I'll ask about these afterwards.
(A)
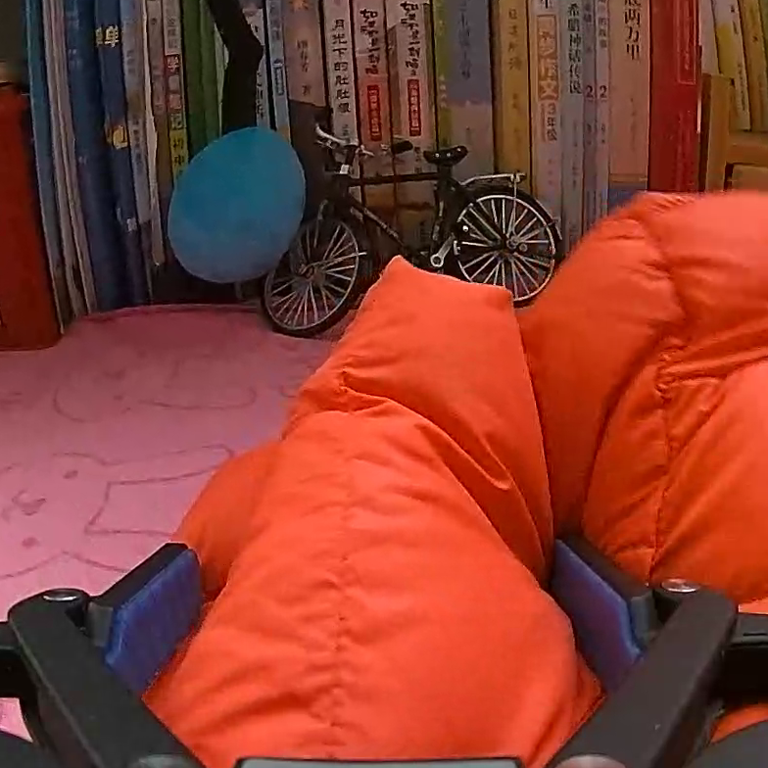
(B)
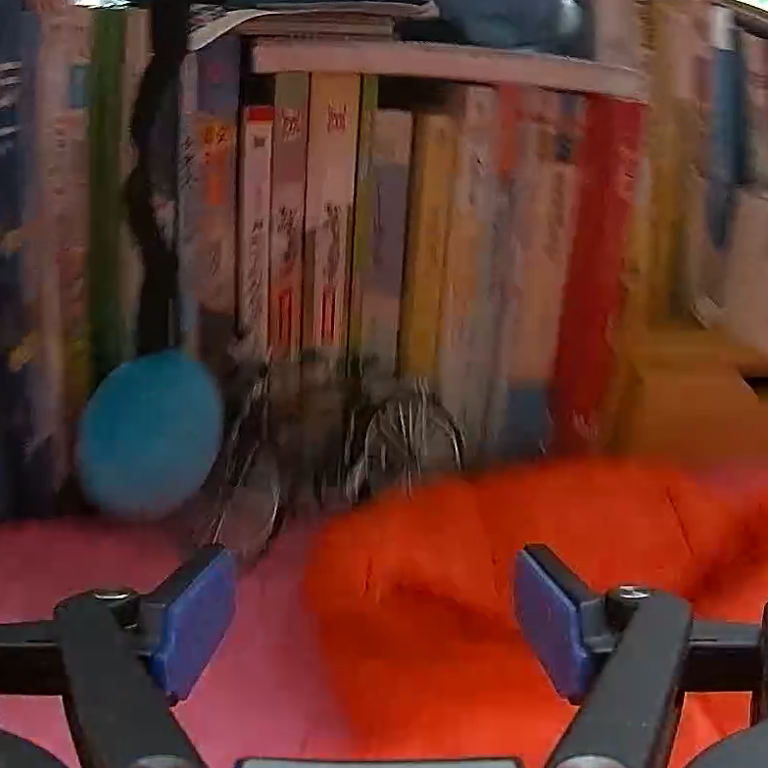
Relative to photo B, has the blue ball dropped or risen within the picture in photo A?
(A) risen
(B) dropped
A
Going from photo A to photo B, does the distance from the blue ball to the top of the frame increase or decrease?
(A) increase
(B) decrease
A
